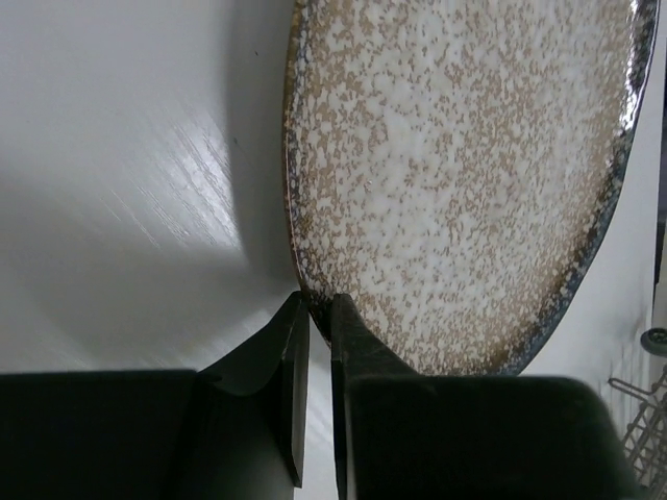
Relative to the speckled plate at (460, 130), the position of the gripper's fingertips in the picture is lower.
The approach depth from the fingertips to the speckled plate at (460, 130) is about 7.3 centimetres.
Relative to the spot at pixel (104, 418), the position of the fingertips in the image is higher.
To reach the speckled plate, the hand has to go right.
